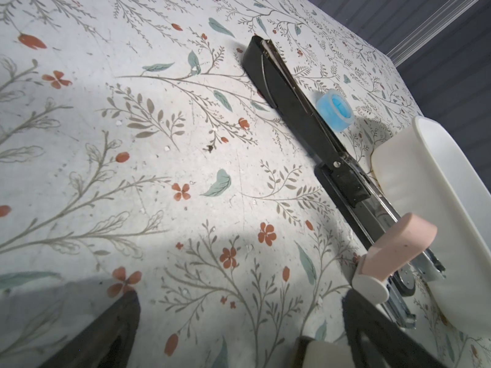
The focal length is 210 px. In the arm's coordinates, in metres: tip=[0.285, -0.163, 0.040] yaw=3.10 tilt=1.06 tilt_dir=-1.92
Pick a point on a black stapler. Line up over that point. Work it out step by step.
Black stapler: pixel (303, 111)
Where the gripper would land: (213, 304)
Gap right in the picture ≈ 0.072 m
Gap up in the picture ≈ 0.153 m
Picture right, in the arm's axes = (cos(yaw), sin(yaw)) = (cos(3.10), sin(3.10)) = (-0.999, 0.042)
Picture up, in the arm's axes = (-sin(yaw), cos(yaw)) = (-0.042, -0.999)
Move = gap right × picture right + gap up × picture up = 0.072 × (-0.999, 0.042) + 0.153 × (-0.042, -0.999) = (-0.078, -0.150) m
New position = tip + move = (0.285, -0.163) + (-0.078, -0.150) = (0.207, -0.313) m
Distance to move = √((-0.078)² + (-0.150)²) = 0.169 m
Lined up to begin with (within 0.02 m)? 0.169 ≥ 0.02, so no
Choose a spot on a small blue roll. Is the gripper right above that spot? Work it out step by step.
Small blue roll: pixel (335, 110)
Where the gripper would land: (213, 304)
Gap right in the picture ≈ 0.138 m
Gap up in the picture ≈ 0.196 m
Picture right, in the arm's axes = (cos(yaw), sin(yaw)) = (cos(3.10), sin(3.10)) = (-0.999, 0.042)
Picture up, in the arm's axes = (-sin(yaw), cos(yaw)) = (-0.042, -0.999)
Move = gap right × picture right + gap up × picture up = 0.138 × (-0.999, 0.042) + 0.196 × (-0.042, -0.999) = (-0.146, -0.190) m
New position = tip + move = (0.285, -0.163) + (-0.146, -0.190) = (0.139, -0.353) m
Distance to move = √((-0.146)² + (-0.190)²) = 0.240 m
Lined up (within 0.02 m)? 0.240 ≥ 0.02, so no
